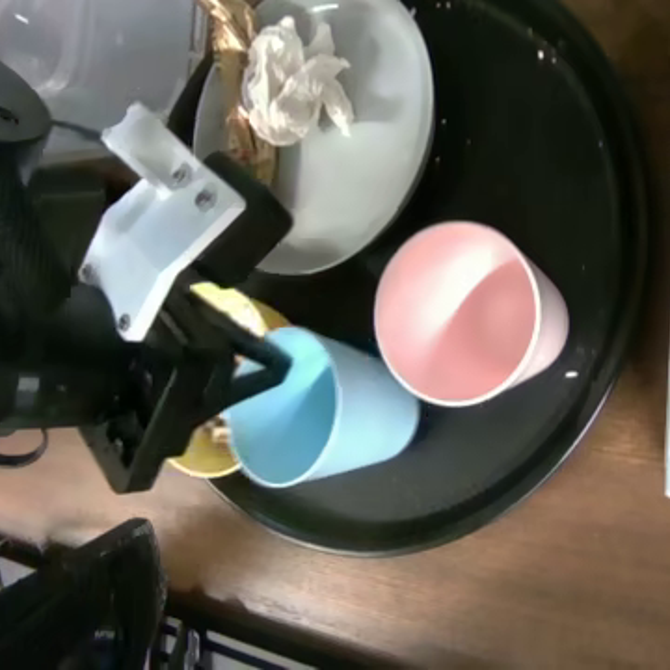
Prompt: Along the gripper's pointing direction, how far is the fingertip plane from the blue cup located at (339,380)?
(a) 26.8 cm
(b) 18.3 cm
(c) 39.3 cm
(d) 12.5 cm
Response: (b) 18.3 cm

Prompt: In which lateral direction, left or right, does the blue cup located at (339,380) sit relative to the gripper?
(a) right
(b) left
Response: (b) left

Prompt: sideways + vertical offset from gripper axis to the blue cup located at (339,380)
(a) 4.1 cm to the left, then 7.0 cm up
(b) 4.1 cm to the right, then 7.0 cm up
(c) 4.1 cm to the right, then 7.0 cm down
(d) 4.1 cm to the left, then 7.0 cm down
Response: (d) 4.1 cm to the left, then 7.0 cm down

